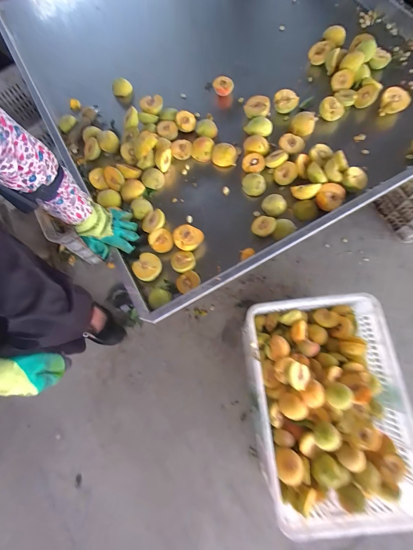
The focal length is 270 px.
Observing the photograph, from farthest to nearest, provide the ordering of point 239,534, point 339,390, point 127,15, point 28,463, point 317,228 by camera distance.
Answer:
point 127,15
point 28,463
point 239,534
point 339,390
point 317,228

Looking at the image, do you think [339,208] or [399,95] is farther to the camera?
[399,95]

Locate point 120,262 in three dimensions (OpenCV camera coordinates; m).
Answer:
(-0.196, -0.028, 0.608)

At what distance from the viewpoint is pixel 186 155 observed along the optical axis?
0.715 metres

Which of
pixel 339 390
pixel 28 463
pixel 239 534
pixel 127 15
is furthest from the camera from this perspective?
pixel 127 15

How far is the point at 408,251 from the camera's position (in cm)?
105.6

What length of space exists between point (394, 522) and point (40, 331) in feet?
2.756

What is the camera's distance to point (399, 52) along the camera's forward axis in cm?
81.7

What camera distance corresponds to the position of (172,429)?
0.894 meters

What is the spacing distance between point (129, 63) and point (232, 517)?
169.3 cm

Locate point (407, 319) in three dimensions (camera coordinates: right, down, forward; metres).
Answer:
(0.751, 0.165, 0.992)

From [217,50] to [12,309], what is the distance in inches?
48.51

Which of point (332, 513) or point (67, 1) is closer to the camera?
point (332, 513)

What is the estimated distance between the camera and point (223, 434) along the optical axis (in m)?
0.881

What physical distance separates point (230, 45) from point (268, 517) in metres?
1.676

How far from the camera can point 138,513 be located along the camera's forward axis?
0.849 meters

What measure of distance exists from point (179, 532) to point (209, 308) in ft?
2.310

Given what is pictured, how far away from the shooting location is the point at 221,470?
0.862 metres

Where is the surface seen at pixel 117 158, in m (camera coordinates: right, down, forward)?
(-0.246, -0.324, 0.736)

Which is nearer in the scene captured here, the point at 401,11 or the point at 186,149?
the point at 186,149

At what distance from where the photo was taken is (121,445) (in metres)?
0.886

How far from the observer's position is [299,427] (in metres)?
0.694

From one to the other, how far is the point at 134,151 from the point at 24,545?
1.272 metres
